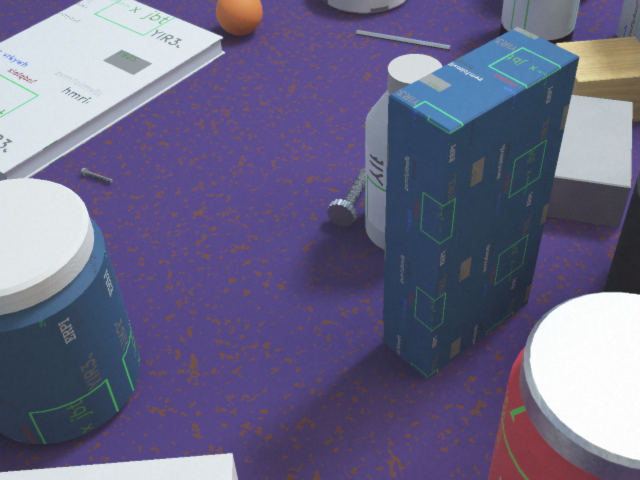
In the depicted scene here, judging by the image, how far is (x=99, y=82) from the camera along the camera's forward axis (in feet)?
2.09

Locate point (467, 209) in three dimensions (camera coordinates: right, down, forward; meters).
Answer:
(0.067, -0.014, 0.369)

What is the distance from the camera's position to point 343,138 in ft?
1.97

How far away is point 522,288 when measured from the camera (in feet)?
1.51

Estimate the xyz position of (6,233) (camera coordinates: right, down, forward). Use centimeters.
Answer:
(-14.2, -0.3, 36.9)

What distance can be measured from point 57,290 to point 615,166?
1.129ft

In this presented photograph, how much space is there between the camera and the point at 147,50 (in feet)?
2.20

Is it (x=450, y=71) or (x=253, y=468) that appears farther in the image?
(x=253, y=468)

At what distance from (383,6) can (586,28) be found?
17.5cm

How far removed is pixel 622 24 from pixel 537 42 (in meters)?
0.35

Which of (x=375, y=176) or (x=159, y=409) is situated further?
(x=375, y=176)

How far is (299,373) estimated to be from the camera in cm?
44.9

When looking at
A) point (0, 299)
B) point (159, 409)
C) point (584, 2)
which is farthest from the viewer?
point (584, 2)

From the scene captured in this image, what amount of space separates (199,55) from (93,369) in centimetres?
34.7

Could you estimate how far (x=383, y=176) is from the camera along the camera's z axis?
1.556ft

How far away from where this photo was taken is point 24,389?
383 millimetres

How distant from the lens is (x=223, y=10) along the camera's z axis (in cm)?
68.5
